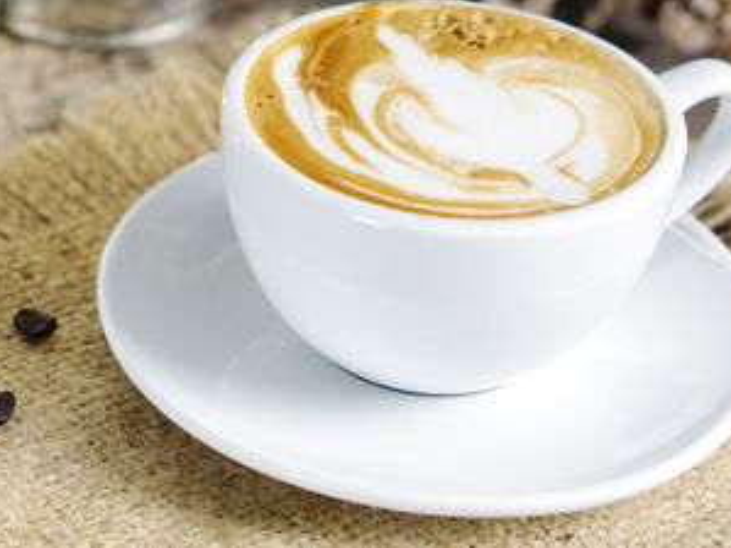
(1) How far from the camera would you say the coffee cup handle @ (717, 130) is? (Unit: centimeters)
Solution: Approximately 58.6 cm.
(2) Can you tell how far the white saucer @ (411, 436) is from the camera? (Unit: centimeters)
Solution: Around 54.5 cm.
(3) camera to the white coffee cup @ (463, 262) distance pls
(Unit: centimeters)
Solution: 51.7 cm or so.
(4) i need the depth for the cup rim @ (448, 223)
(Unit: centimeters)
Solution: Roughly 51.5 cm from the viewpoint.
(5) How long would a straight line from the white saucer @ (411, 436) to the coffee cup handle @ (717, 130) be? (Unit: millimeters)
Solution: Close to 109 mm.
